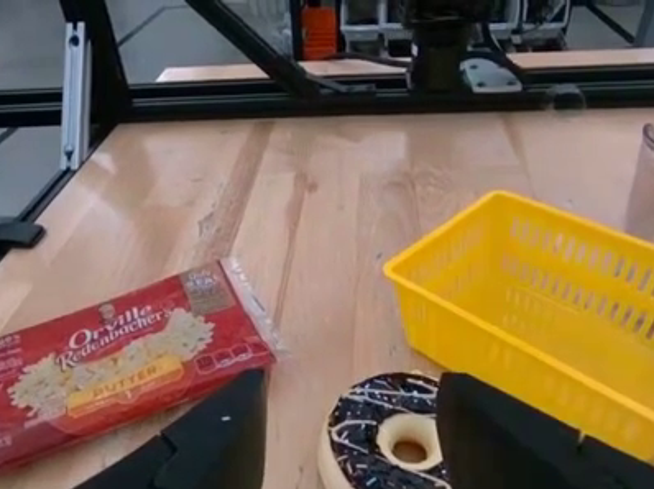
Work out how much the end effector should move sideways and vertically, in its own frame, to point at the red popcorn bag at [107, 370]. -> 116 millimetres to the left, 85 millimetres down
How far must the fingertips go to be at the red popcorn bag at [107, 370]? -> around 220 millimetres
